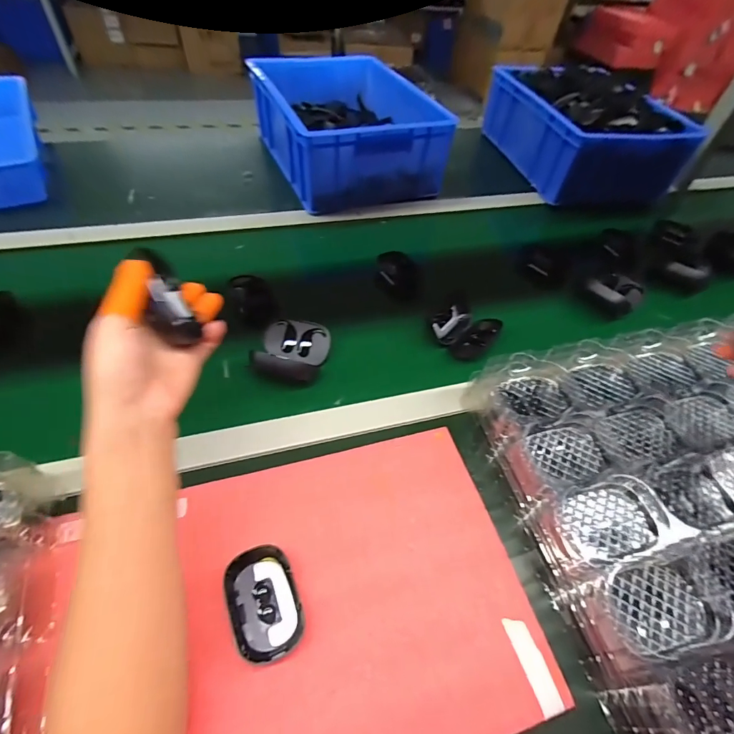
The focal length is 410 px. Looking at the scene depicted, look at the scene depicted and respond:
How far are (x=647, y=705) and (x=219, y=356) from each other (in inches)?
21.42

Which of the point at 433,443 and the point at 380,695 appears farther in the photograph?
the point at 433,443

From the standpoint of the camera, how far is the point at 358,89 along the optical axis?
0.949m

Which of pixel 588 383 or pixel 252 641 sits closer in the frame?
pixel 252 641

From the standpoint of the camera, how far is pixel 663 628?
341 mm

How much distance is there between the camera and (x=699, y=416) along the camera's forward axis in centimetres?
48.3

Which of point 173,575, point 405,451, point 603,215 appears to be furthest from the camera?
point 603,215

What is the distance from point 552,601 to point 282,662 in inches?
10.06

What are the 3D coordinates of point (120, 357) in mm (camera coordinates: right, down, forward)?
(-176, -7, 290)

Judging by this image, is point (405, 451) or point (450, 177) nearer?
point (405, 451)

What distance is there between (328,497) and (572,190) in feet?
2.556

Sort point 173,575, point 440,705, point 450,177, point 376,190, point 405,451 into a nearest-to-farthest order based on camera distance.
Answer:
point 173,575, point 440,705, point 405,451, point 376,190, point 450,177

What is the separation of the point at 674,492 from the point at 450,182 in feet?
3.005

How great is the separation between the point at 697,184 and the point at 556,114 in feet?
1.418

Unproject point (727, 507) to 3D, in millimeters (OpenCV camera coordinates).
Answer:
(366, 143, 413)

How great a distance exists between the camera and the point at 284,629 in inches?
13.78

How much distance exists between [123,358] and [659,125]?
102.1 cm

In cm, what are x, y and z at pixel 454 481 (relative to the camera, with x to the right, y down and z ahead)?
(9.6, 12.5, 44.6)

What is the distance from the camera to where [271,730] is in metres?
0.308

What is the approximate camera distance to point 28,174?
67.8cm

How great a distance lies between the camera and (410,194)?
0.800 metres

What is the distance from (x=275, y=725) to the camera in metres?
0.309

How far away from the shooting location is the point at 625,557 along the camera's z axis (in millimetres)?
372
